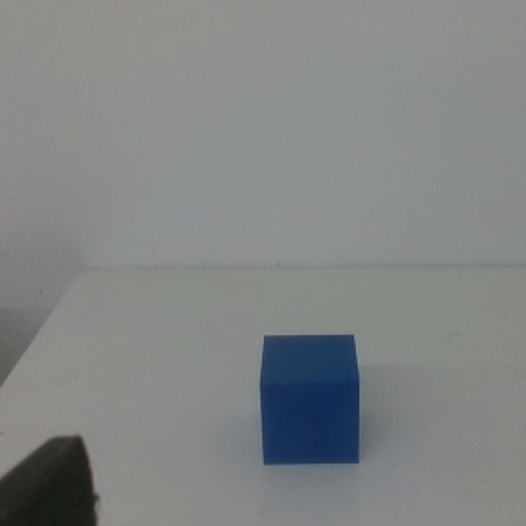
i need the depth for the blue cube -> It's about 41.7 cm away.
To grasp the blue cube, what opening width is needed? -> Something like 5.0 cm.
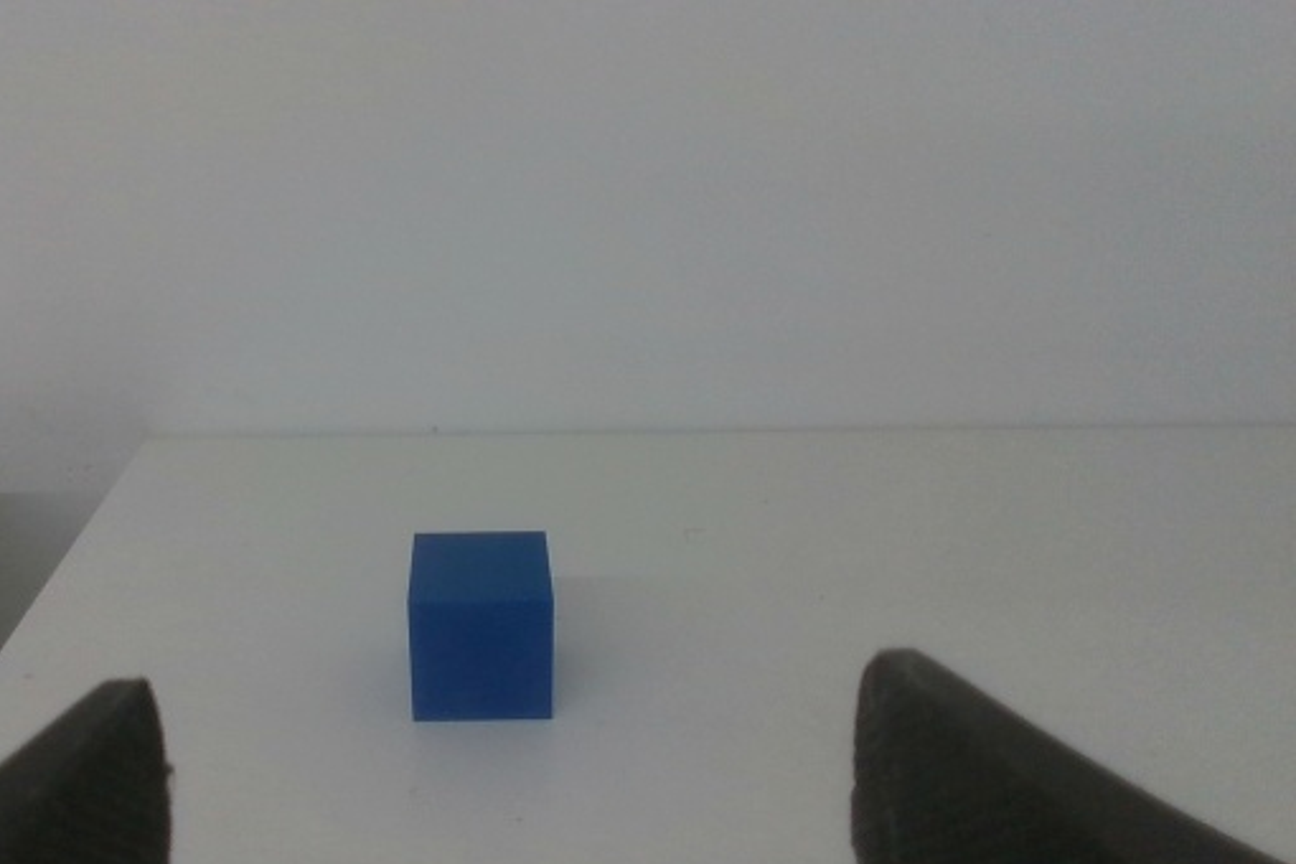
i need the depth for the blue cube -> It's about 41.6 cm away.
